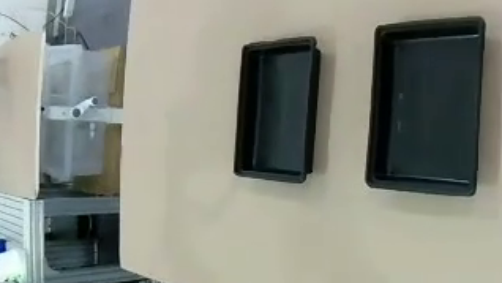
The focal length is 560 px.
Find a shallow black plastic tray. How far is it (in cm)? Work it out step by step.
Location: (428, 62)
Edges: (420, 192), (429, 21)
Span in pixels = sqrt((429 - 420)^2 + (192 - 21)^2) = 171 px
True span: about 19.0 cm
Distance from the camera = focal length * true span / span in pixels = 560 * 19.0 / 171 = 62.2 cm
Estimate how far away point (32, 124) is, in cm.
173.4
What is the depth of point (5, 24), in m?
3.029
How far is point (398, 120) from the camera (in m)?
0.655
